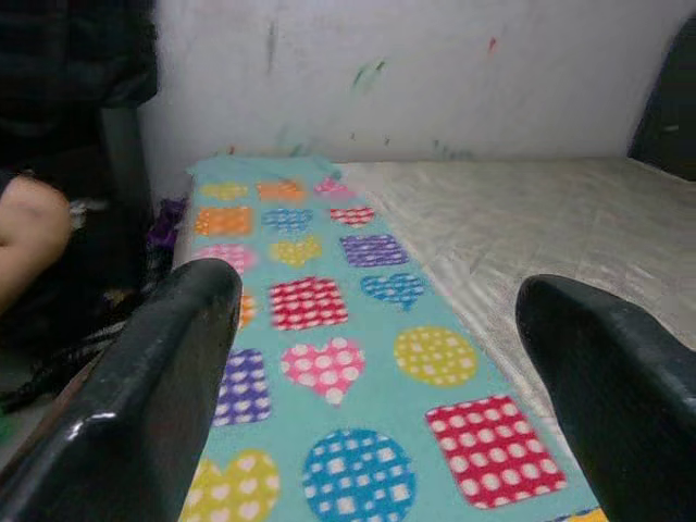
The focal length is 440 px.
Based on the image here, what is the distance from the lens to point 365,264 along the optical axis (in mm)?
876

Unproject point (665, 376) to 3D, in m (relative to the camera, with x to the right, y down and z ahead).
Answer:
(0.043, 0.016, 0.060)

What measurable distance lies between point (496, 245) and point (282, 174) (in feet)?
2.01

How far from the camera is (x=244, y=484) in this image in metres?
0.47

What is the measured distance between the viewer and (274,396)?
574 mm

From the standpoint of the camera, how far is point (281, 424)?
537 millimetres

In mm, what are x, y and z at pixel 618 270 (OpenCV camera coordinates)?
(565, 22, 934)

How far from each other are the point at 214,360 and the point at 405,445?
1.612 feet

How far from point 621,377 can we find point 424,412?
0.54 metres

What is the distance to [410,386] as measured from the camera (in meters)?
0.61

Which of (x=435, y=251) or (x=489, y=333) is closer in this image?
(x=489, y=333)

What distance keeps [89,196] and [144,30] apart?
37.5 centimetres

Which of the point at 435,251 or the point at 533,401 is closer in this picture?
the point at 533,401

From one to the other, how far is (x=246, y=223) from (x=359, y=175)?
0.46 meters

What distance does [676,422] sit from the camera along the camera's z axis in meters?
0.06

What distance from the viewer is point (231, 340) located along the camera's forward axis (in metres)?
0.10

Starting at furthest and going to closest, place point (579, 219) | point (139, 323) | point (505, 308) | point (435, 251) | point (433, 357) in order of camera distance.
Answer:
point (579, 219) > point (435, 251) > point (505, 308) > point (433, 357) > point (139, 323)

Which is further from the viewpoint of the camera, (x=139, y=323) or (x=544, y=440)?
(x=544, y=440)

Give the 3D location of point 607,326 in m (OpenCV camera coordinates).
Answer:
(0.041, 0.011, 0.071)

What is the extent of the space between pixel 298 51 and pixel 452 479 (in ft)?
3.87

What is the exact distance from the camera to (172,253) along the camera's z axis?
1097mm

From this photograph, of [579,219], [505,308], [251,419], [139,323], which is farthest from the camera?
[579,219]

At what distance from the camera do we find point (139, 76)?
3.024ft
